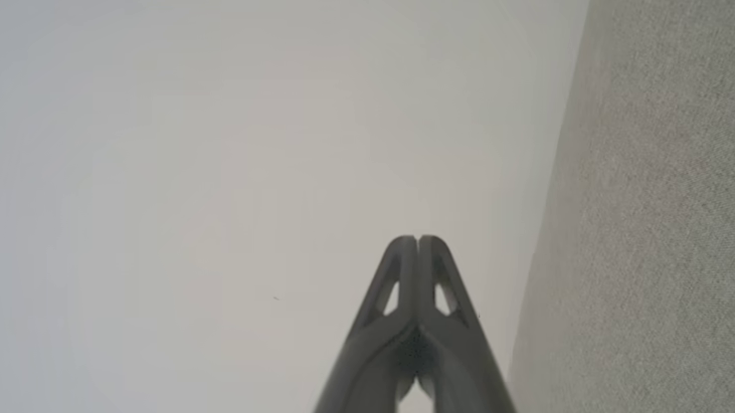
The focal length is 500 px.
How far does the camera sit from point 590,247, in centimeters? Around 31.4 centimeters
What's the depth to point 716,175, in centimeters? Around 18.1 centimeters
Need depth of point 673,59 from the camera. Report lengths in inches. Around 8.3 inches
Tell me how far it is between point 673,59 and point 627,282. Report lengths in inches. Around 4.7 inches
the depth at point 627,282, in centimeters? Around 26.0 centimeters
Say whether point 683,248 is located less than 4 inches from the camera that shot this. No
